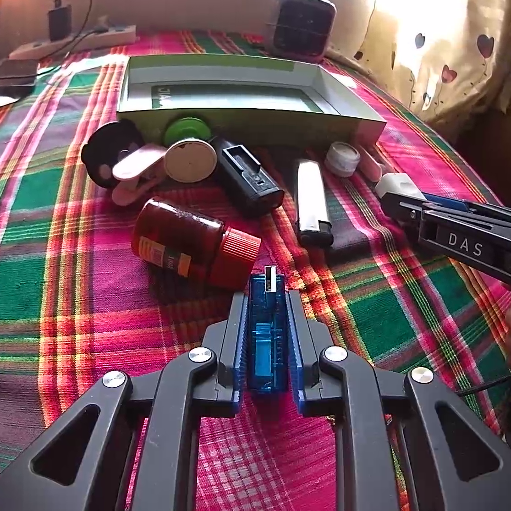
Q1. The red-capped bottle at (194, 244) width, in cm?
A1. 2.8cm

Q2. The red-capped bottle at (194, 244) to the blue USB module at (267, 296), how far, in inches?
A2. 1.5in

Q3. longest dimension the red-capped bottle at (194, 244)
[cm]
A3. 5.4cm

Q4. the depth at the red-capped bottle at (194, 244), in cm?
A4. 11.5cm

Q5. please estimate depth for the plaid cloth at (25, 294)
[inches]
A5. 4.1in

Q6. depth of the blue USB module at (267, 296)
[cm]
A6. 11.7cm

